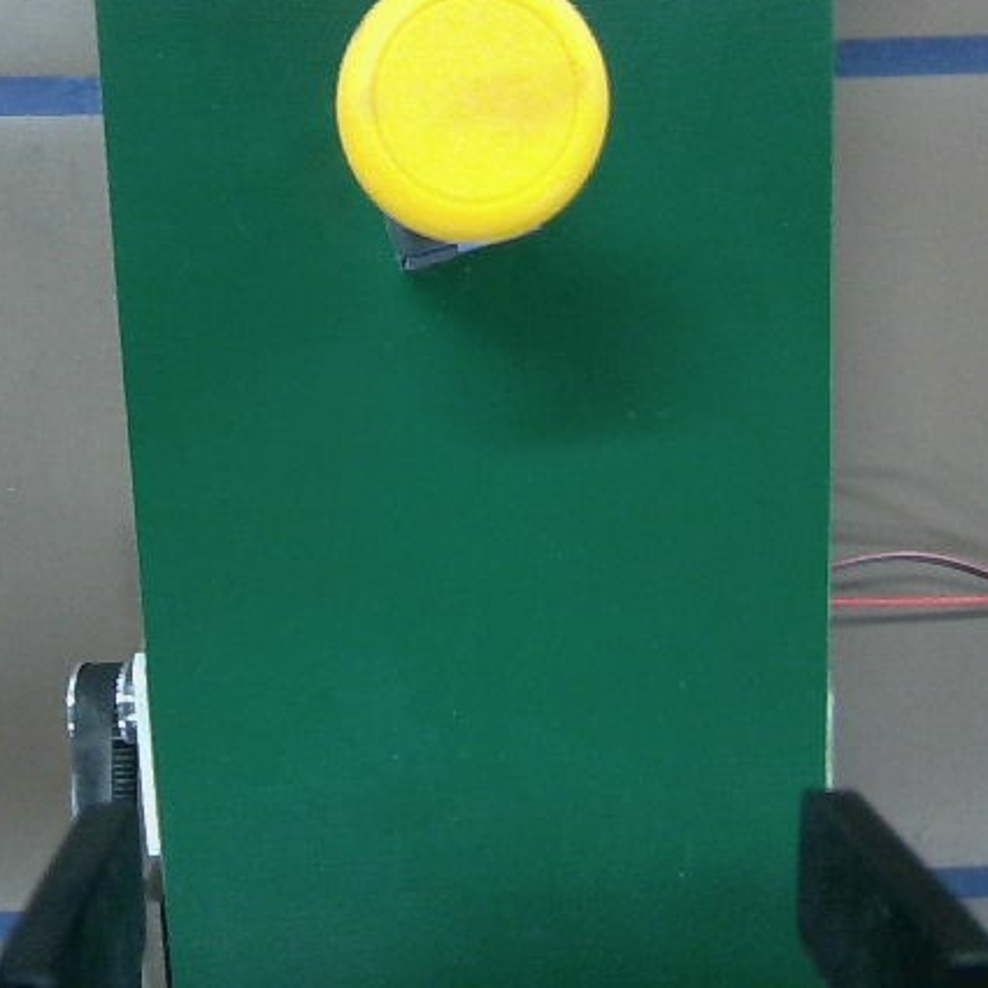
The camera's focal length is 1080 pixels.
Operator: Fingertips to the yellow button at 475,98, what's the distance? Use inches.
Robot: 4.1 in
